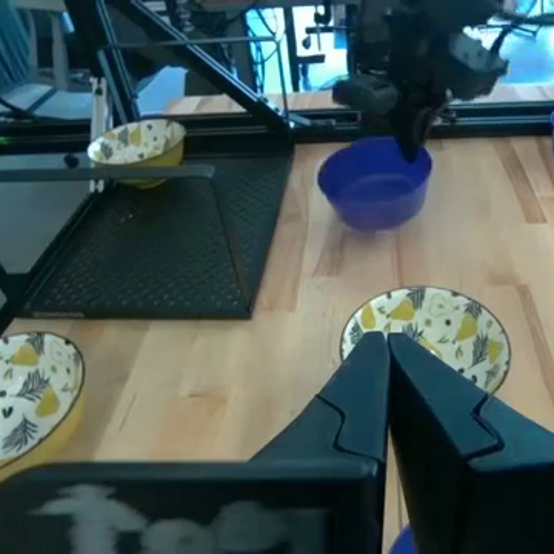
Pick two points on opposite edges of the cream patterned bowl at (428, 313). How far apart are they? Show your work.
True size ~ 11.8 cm
Edges: (353, 315), (509, 349)
Size in pixels = sqrt((509 - 353)**2 + (349 - 315)**2) = 160 px
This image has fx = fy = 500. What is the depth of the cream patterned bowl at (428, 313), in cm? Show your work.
Distance = focal length * true size / size in pixels = 500 * 11.8 / 160 = 36.9 cm
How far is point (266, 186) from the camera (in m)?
0.631
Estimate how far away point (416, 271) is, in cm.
50.0
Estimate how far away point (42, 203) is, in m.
2.268
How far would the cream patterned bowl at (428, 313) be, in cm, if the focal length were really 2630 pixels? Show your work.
Distance = focal length * true size / size in pixels = 2630 * 11.8 / 160 = 194.0 cm
